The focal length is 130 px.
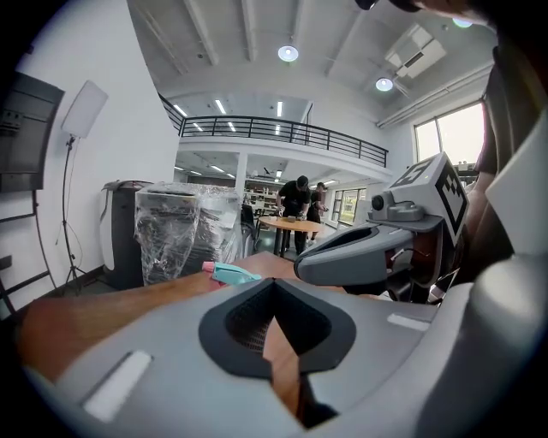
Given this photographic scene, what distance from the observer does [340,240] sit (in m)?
0.14

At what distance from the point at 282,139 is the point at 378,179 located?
3.51 m

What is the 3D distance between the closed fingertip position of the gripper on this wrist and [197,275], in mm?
432

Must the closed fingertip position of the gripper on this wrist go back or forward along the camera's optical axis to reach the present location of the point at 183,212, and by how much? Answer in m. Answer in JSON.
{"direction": "forward", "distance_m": 0.353}

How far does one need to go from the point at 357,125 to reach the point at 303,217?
4255 mm

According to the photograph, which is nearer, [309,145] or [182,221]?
[182,221]

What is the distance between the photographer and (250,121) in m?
3.53

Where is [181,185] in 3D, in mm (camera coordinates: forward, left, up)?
(624, 508, 164)

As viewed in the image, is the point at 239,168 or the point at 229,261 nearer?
the point at 229,261

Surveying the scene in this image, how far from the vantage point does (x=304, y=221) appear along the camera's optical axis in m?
2.10

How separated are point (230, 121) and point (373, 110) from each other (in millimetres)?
5191

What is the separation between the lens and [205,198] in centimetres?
51.0

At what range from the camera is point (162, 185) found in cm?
58.1

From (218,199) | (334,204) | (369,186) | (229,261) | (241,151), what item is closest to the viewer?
(218,199)

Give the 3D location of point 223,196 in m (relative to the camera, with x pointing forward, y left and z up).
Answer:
(0.626, 0.255, 0.093)

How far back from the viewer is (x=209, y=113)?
407.4cm

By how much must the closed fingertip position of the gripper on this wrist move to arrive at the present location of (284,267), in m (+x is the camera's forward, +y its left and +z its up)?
(0.456, -0.043, -0.189)

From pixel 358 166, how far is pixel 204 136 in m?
4.93

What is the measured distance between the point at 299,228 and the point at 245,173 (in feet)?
9.03

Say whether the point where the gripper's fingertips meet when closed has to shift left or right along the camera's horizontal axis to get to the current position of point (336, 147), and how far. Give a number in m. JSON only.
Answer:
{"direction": "right", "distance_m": 2.030}

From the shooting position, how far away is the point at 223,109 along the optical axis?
4004mm

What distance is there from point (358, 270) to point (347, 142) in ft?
16.16

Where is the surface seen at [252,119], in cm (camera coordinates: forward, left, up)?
(349.8, 66.8, 299.6)

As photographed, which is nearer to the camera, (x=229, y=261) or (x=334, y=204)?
(x=229, y=261)

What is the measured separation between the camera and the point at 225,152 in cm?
362.2

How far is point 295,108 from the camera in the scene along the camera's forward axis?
3829 mm

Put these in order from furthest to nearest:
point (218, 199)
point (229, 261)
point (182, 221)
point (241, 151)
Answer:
1. point (241, 151)
2. point (229, 261)
3. point (218, 199)
4. point (182, 221)
